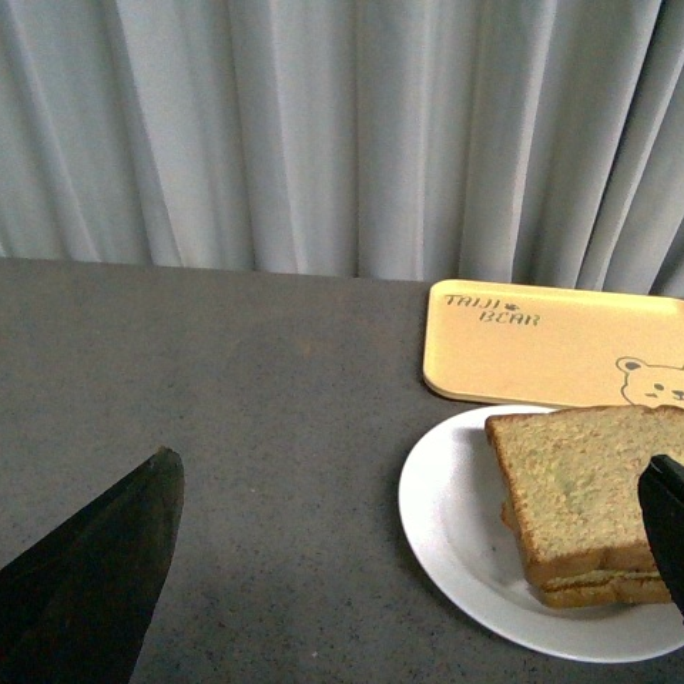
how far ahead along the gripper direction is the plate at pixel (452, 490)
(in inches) Around 8.6 in forward.
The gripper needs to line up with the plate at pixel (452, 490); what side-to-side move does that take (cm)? About 5.9 cm to the right, I think.
